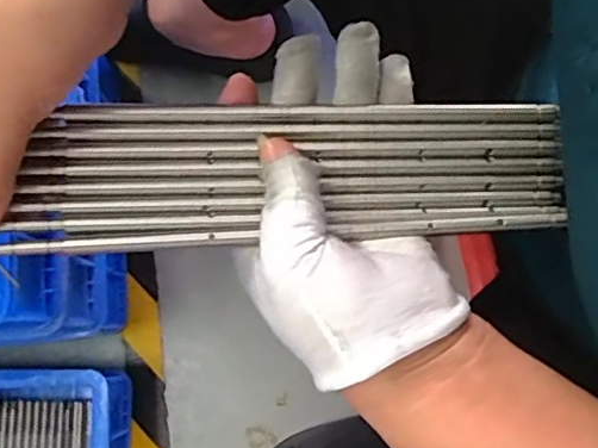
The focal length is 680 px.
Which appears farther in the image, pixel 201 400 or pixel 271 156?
pixel 201 400

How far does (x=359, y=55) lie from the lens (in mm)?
298

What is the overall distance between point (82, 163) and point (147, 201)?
3.2 centimetres

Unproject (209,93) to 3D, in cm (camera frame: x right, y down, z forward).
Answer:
(-10.0, -14.4, 74.8)

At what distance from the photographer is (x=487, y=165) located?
31.6 cm

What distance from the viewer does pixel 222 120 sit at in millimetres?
296

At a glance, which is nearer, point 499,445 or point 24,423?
point 499,445

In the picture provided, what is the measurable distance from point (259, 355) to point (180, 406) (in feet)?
0.31

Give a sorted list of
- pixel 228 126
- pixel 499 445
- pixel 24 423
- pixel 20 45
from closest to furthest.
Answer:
pixel 20 45
pixel 499 445
pixel 228 126
pixel 24 423

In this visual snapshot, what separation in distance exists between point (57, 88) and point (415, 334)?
0.16 metres

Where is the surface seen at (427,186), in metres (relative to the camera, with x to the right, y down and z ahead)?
(0.058, -0.017, 0.310)

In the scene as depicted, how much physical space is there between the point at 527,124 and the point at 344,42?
94mm

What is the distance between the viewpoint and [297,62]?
0.30 metres

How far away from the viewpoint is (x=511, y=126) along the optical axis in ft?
1.04

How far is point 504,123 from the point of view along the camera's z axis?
1.035ft

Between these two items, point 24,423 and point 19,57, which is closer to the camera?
point 19,57

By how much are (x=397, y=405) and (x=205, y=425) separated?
0.47 meters

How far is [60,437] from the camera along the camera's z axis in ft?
2.13

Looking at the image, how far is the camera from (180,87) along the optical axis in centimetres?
73.6

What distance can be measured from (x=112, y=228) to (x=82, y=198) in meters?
0.02

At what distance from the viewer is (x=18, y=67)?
23.6 centimetres

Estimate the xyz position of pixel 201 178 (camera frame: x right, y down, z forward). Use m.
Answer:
(-0.042, -0.020, 0.294)

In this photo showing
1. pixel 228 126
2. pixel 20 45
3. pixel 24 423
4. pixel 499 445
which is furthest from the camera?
pixel 24 423
